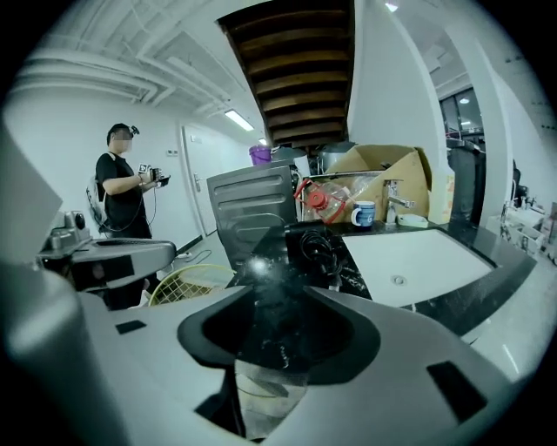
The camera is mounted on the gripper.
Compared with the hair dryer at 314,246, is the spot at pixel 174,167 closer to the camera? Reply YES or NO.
NO.
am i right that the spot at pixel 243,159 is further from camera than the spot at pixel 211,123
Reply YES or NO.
YES.
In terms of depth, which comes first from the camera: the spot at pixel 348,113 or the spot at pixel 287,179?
The spot at pixel 287,179.
